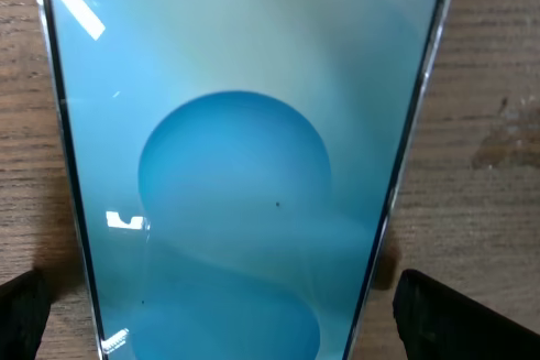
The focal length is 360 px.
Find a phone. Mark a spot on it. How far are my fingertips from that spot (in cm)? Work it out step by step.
Where the fingertips would meet: pixel (220, 289), depth ≈ 9.5 cm
Phone: pixel (241, 69), depth ≈ 7.0 cm
Ahead = object depth - fingertip depth = 7.0 - 9.5 = -2.5 cm
Right of the fingertips ≈ 0.4 cm
Down from the fingertips ≈ -5.2 cm
Straight-line distance = √(ahead² + right² + down²) = √((-2.5)² + 0.4² + (-5.2)²) = 5.8 cm
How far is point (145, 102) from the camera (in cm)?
7.2
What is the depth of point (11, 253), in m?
0.092
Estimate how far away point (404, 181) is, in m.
0.086
